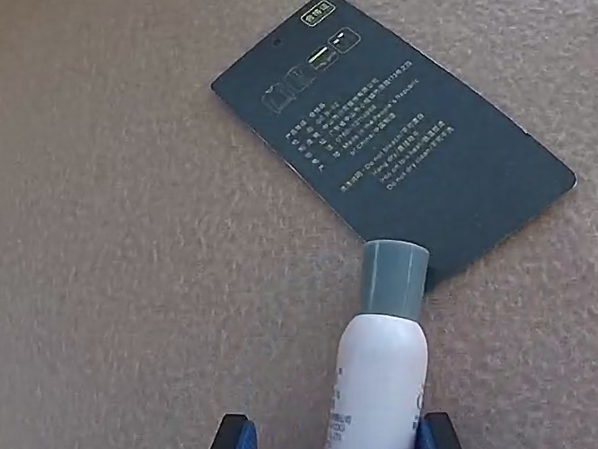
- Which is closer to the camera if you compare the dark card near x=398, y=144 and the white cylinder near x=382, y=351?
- The white cylinder.
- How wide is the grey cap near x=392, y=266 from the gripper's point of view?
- 0.014 m.
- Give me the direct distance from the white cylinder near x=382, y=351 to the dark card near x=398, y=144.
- 0.058 m.
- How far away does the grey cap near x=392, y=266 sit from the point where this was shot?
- 0.118 m.
